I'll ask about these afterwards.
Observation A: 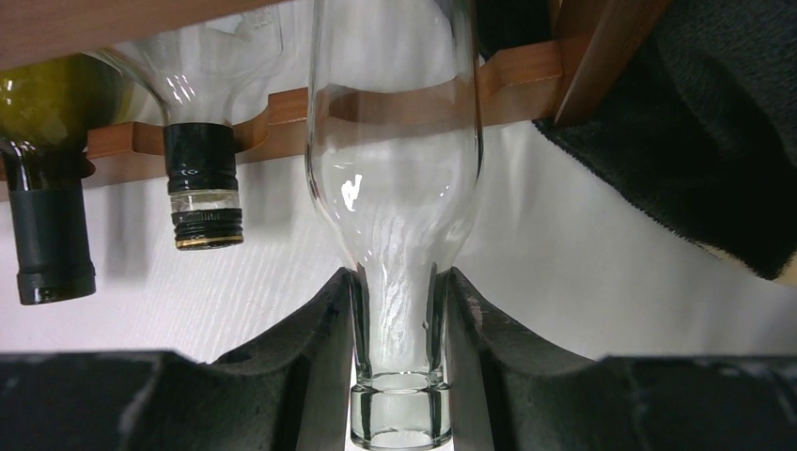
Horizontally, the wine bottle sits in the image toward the left.
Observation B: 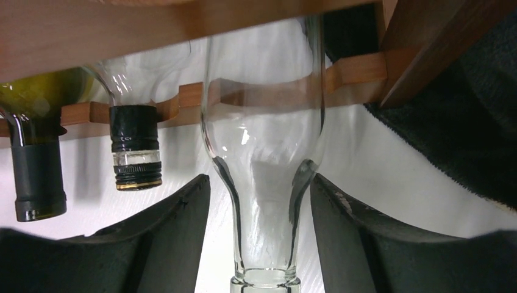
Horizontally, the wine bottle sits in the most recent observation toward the left.
